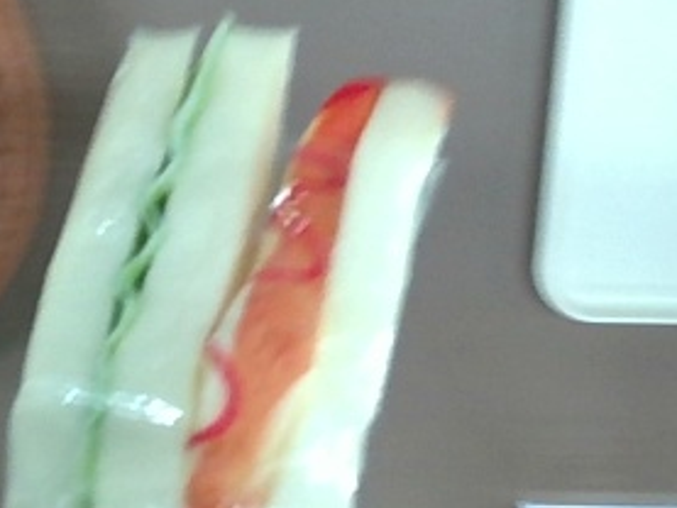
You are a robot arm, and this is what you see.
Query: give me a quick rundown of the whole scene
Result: Two white-bread sandwich pieces in shiny clear wrap lie side by side on a grey surface, one with a green filling and one with an orange-red filling. A white object with a rounded corner is at the right edge, and part of something brown shows at the left edge. The image is fairly blurry.
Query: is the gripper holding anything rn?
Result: can't tell, no gripper visible in the frame
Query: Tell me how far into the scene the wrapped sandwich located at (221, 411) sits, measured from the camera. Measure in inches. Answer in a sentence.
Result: The distance from the camera to the wrapped sandwich located at (221, 411) comes out to 4.5in.
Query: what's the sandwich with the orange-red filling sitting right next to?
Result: the sandwich with the green filling
